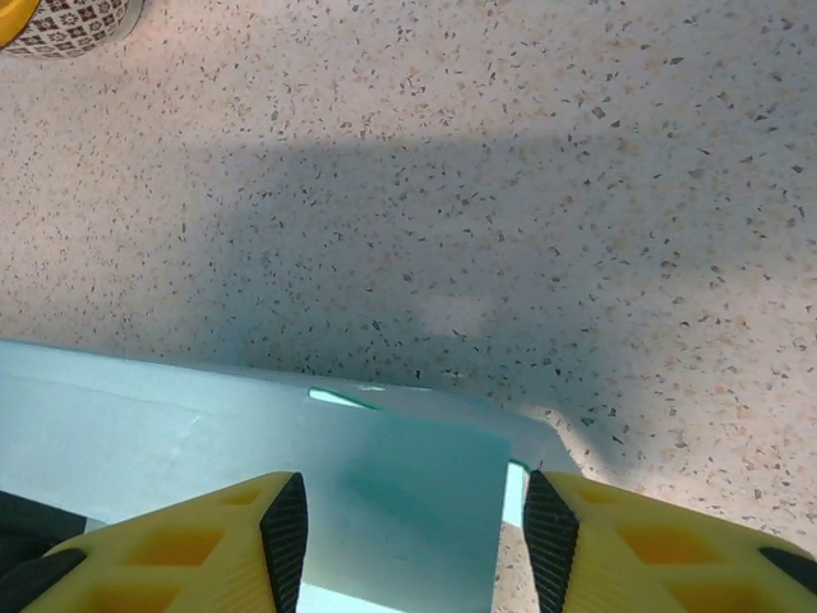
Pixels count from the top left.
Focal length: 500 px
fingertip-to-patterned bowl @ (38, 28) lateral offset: left: 18.1 centimetres
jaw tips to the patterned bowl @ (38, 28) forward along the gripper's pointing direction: 20.6 centimetres
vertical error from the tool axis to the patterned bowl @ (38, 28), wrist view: up: 8.9 centimetres
